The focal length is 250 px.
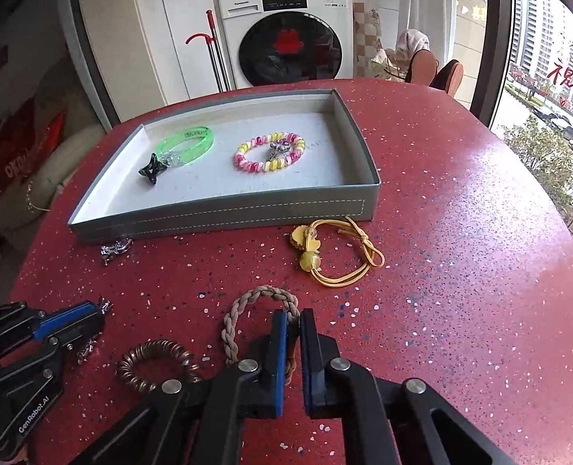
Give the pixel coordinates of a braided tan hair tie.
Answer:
(253,306)

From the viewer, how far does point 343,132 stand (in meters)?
0.26

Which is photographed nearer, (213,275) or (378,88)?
(213,275)

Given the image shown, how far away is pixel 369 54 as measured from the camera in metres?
1.00

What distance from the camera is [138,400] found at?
0.367ft

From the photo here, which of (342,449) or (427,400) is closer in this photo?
(427,400)

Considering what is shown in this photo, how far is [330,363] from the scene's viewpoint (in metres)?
0.07

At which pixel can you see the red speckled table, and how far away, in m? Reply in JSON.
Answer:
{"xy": [458, 262], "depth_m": 0.152}

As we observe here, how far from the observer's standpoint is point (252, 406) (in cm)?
5.7

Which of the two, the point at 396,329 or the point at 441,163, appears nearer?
the point at 396,329

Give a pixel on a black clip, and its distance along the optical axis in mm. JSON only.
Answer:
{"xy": [152, 170], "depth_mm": 244}

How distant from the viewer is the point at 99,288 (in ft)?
0.56

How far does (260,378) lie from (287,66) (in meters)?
1.30

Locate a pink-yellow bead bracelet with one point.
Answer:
[269, 151]

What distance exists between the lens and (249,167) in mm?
229

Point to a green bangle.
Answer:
(187, 143)

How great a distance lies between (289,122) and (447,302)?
0.27m

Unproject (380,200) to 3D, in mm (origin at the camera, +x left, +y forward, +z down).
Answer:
(-79, 198, -28)

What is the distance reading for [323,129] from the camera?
27.6 cm

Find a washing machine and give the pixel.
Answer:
(289, 37)

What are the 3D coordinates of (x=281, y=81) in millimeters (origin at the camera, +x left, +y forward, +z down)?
(28, 1092, -775)

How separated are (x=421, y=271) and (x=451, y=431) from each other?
128mm

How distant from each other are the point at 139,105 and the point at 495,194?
1222 mm
